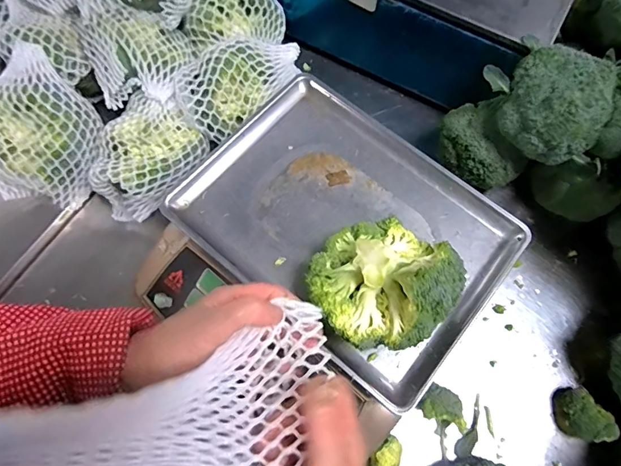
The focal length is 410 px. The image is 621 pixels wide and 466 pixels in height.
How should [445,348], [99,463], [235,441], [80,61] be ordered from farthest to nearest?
[80,61] → [445,348] → [235,441] → [99,463]

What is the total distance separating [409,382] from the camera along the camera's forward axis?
0.386 m

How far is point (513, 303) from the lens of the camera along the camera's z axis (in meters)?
0.519

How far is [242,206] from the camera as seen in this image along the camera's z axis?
47.0 centimetres

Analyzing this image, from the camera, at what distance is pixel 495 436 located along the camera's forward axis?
469 mm

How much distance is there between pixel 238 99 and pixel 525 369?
500 mm

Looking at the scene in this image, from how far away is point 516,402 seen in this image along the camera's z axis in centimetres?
48.6

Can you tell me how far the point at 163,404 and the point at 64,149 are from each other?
39.6 cm

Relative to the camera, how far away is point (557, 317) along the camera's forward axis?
0.510 m

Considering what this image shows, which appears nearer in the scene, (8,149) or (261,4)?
(8,149)

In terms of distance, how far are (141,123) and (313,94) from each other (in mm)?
211

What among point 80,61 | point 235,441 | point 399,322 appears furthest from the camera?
point 80,61

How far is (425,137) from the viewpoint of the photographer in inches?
24.09

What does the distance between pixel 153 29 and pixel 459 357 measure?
0.573 meters

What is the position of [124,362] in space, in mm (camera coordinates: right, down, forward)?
(-119, 84, 276)

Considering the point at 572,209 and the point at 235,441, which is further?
the point at 572,209

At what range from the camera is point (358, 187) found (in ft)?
1.538

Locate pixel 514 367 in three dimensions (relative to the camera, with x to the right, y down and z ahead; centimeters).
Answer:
(26.1, 17.2, 49.7)

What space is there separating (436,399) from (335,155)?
0.998 ft

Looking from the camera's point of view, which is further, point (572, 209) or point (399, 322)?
point (572, 209)

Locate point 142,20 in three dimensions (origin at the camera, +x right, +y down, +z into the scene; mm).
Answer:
(-210, -270, 538)

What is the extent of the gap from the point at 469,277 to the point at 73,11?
1.984 feet

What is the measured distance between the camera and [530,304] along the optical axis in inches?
20.38
